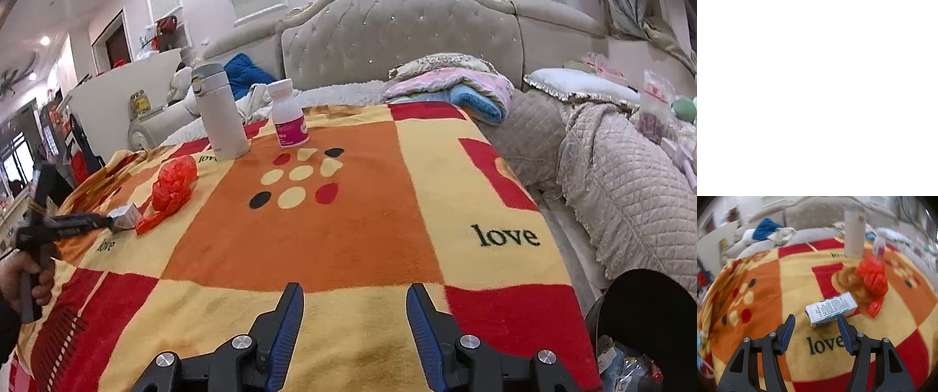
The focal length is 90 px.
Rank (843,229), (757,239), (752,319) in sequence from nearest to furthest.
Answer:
(752,319) → (843,229) → (757,239)

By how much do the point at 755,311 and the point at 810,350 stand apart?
0.131 m

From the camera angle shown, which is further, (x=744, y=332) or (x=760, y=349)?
(x=744, y=332)

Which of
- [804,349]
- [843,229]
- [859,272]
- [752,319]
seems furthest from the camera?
[843,229]

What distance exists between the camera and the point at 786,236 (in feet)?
2.992

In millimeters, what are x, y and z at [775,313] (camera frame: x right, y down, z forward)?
(-75, 34, 159)

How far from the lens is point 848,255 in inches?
10.23

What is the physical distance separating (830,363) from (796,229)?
155.5cm

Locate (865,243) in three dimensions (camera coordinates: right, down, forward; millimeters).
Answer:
(237, -245, 350)

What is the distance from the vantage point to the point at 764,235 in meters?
1.025

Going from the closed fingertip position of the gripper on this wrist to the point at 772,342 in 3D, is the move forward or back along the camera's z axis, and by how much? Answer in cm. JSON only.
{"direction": "back", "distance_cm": 6.5}

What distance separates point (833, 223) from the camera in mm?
1082

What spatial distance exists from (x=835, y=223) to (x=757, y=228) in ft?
4.022

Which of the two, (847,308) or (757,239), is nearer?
(847,308)

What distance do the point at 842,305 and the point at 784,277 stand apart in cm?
16.1

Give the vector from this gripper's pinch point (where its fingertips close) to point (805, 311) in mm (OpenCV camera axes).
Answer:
(-15, -12, -2)

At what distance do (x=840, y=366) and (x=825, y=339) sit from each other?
48mm

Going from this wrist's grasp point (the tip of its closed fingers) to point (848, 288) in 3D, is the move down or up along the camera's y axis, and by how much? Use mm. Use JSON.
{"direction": "up", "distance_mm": 48}

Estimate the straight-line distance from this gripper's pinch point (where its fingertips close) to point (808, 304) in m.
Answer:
0.043

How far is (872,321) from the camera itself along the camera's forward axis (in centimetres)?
13.3

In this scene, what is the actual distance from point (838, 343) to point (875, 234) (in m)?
1.068

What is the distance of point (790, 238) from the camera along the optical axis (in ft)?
2.902

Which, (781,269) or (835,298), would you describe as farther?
(781,269)

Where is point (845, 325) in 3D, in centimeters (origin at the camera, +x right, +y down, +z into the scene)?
(3.1, 3.3, 9.2)

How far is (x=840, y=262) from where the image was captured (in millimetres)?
243

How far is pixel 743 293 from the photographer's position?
0.189 meters

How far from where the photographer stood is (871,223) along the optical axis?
1.059 m
